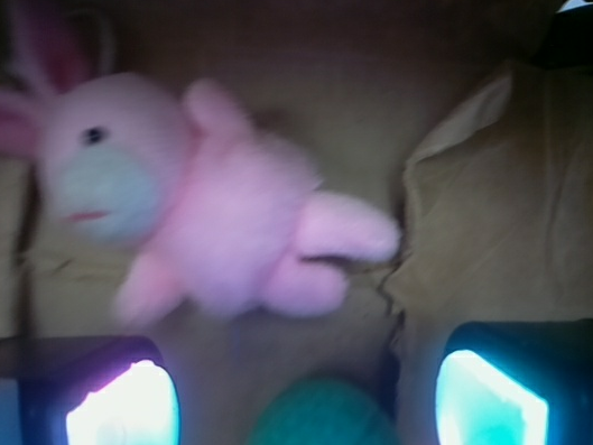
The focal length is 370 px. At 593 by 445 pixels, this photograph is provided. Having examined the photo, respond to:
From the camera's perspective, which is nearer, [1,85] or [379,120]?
[1,85]

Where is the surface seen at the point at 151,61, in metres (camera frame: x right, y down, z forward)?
(-0.039, -0.043, 0.098)

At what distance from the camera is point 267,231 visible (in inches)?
3.07

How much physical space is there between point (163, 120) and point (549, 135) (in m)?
0.11

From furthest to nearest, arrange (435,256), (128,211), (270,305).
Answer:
1. (435,256)
2. (270,305)
3. (128,211)

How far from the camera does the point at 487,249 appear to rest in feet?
0.36

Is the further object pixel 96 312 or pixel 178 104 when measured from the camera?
pixel 96 312

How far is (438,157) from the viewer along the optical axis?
100mm

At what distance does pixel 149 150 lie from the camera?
69mm

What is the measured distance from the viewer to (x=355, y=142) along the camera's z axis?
0.354ft

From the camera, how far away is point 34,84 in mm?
79

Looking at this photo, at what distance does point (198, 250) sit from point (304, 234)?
0.02 meters

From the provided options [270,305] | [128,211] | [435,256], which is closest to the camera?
[128,211]

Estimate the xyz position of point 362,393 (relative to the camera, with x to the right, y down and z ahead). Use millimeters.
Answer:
(16, 42, 90)

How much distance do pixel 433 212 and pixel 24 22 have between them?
11.1cm

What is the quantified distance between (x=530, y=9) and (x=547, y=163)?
45mm

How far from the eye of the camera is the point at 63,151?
0.225 ft

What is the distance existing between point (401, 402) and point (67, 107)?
115mm

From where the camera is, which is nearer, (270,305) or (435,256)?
(270,305)

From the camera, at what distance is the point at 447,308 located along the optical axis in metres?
0.11

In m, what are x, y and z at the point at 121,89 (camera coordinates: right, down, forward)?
(-0.035, -0.027, 0.073)

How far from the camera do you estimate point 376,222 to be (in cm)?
8.0

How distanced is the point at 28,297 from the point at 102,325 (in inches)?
0.83
